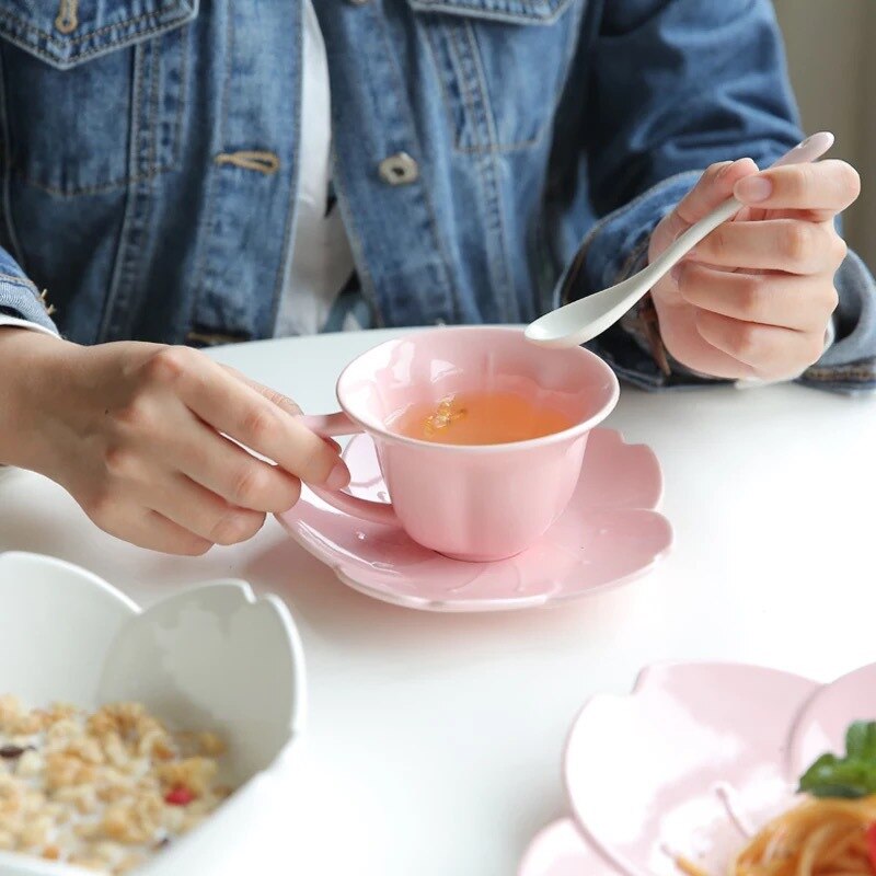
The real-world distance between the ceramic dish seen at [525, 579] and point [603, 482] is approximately three inches.
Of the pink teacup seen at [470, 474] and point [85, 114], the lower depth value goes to the pink teacup seen at [470, 474].
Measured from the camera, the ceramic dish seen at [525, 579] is twenty-five inches away.
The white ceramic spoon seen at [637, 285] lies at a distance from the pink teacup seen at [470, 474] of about five inches.
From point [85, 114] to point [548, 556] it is fifteen inches.
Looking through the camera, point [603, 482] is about twenty-seven inches away.
